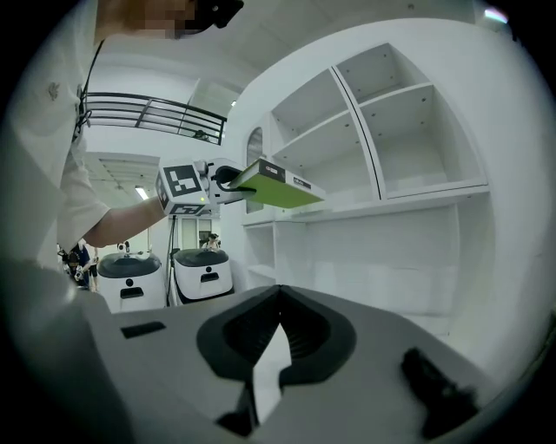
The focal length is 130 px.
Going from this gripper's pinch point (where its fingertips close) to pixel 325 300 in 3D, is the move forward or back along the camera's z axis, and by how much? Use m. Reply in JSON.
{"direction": "back", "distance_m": 0.028}

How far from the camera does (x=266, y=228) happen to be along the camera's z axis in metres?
0.854

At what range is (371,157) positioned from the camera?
0.291 m

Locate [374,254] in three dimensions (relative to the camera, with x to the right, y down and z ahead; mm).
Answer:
(406, 143, 475)

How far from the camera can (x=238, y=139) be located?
1.612 m

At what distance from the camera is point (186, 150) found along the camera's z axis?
1.705m

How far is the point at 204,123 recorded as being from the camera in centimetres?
210.4

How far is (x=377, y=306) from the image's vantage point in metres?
0.433

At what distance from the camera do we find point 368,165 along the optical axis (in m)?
0.297

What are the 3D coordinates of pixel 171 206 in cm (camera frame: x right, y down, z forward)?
(-16.6, -2.2, 17.0)

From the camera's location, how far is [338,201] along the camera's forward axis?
23.61 inches

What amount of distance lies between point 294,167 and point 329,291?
27.52 inches

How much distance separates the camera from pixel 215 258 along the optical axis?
1.138 meters

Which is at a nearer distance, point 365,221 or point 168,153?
point 365,221

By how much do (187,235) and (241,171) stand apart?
592.7 cm

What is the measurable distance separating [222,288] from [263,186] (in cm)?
120.2

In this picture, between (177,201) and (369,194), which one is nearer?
(177,201)

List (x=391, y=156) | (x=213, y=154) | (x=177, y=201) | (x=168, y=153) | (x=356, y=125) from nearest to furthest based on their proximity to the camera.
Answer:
1. (x=177, y=201)
2. (x=356, y=125)
3. (x=391, y=156)
4. (x=168, y=153)
5. (x=213, y=154)

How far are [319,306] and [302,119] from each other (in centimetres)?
93.0

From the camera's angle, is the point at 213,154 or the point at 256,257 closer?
the point at 256,257

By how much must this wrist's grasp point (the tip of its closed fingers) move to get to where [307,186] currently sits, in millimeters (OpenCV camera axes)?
(79, -141, 217)

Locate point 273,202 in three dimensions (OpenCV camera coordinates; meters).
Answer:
(-0.017, -0.055, 0.390)

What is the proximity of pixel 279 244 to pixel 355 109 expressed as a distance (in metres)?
0.586

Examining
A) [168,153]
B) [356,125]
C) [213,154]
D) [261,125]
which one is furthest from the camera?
[213,154]

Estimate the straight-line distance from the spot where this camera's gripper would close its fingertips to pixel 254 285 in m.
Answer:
0.739

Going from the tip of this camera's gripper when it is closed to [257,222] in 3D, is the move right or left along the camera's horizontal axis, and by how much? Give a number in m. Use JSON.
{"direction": "left", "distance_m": 0.100}

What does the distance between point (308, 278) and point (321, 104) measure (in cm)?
98.5
